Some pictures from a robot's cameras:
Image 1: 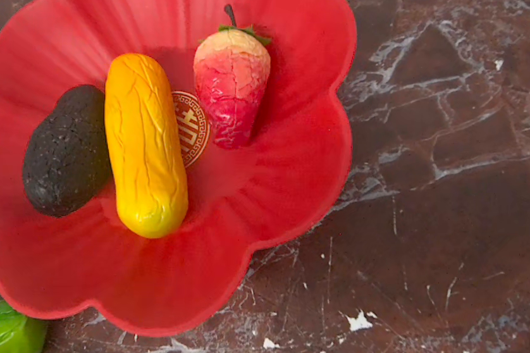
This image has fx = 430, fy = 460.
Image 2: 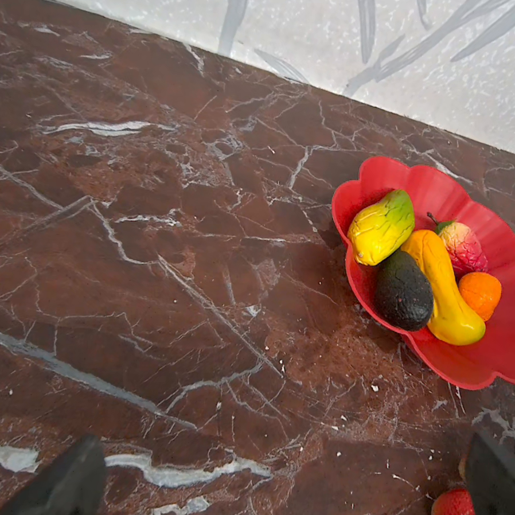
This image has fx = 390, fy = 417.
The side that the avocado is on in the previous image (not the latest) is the left.
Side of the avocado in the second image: right.
